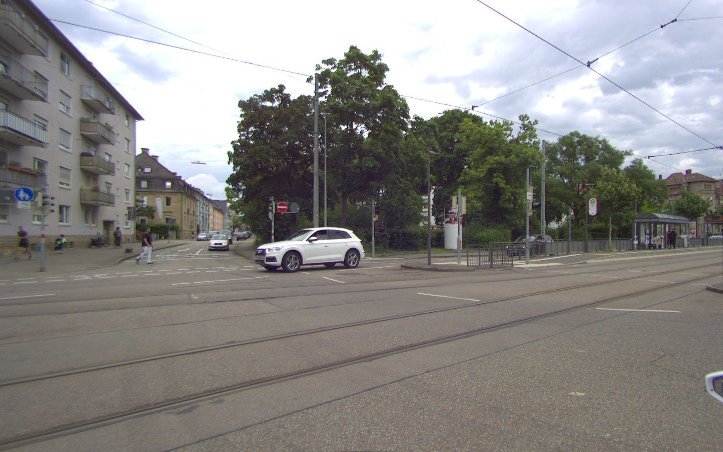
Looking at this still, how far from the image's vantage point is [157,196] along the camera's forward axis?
7268 cm

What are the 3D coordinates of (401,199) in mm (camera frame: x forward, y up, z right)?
(29458, 2202, 3004)

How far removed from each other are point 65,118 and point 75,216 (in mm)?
7737

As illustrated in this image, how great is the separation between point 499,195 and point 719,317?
1104 inches

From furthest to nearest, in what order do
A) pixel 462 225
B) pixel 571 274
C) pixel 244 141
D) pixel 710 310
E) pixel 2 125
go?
pixel 462 225 > pixel 244 141 > pixel 2 125 > pixel 571 274 > pixel 710 310

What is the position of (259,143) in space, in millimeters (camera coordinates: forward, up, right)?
(24688, 5461, -6993)

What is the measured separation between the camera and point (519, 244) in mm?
21331

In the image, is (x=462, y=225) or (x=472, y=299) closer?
(x=472, y=299)

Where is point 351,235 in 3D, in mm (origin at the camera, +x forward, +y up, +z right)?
(15706, -262, -539)

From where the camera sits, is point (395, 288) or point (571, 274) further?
point (571, 274)

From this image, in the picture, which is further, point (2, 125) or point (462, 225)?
point (462, 225)

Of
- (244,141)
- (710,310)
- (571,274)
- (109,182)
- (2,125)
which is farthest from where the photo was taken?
(109,182)

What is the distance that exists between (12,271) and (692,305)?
21543 mm

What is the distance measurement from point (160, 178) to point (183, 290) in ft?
258

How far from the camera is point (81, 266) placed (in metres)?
16.8

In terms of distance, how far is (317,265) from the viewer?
15.6 metres

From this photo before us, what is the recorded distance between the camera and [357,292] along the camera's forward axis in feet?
28.5

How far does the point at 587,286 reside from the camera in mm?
9890

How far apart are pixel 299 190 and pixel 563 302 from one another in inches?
885

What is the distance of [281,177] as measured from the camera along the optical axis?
31201 mm

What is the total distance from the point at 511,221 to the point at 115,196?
1654 inches

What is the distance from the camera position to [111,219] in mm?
39724

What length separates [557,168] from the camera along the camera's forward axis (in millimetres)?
45660
